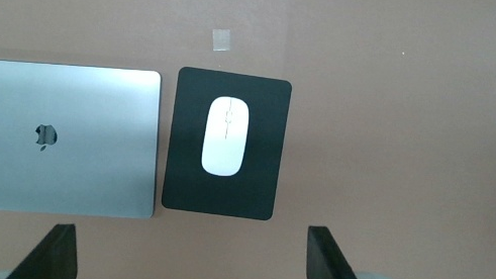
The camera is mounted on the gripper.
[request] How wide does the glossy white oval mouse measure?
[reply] roughly 6.0 cm
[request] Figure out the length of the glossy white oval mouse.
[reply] roughly 11.6 cm
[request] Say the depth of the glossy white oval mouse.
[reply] roughly 56.4 cm
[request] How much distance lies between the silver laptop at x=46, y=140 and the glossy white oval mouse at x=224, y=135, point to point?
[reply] roughly 24.9 cm
